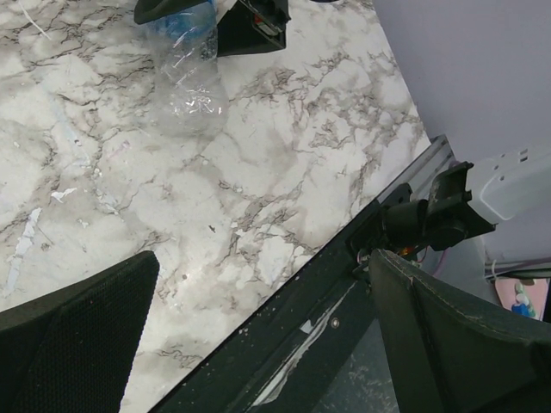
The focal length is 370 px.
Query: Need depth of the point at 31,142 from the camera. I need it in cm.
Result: 27.1 centimetres
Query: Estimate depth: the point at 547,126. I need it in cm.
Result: 63.1 centimetres
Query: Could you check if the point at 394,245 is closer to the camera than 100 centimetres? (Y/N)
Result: Y
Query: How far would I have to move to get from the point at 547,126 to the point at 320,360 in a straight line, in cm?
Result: 56.4 centimetres
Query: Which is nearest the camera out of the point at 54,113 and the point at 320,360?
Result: The point at 54,113
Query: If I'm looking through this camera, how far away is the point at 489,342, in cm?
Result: 6.7 centimetres
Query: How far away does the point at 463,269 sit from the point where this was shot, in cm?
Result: 69.1 centimetres
